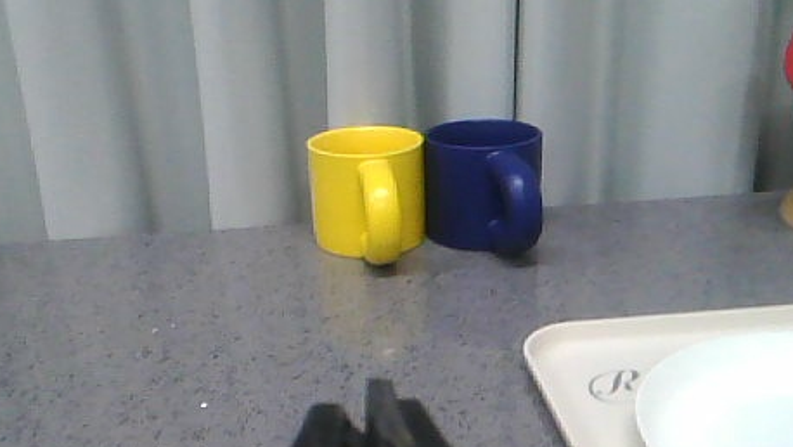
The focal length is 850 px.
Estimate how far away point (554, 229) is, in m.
0.67
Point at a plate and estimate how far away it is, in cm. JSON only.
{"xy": [778, 434], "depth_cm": 39.7}
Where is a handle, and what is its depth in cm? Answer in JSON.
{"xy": [516, 229], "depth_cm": 58.5}
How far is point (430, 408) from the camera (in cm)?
43.6
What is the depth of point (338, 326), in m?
0.53
